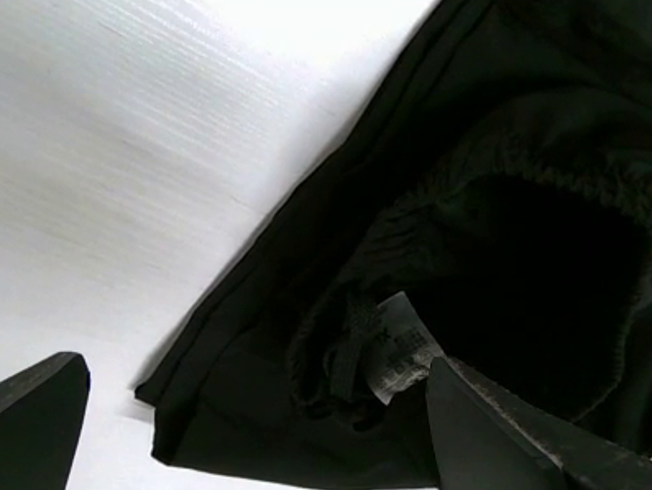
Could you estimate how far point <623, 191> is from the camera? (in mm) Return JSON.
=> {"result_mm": 248}
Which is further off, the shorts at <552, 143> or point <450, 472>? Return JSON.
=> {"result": "shorts at <552, 143>"}
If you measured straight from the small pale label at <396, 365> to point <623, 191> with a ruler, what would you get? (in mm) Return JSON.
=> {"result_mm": 108}
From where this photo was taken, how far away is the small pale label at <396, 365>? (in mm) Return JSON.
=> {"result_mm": 268}
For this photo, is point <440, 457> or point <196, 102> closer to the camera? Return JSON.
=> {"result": "point <440, 457>"}
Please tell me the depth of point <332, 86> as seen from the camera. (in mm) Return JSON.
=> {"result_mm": 238}
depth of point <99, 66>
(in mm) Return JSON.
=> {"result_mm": 207}
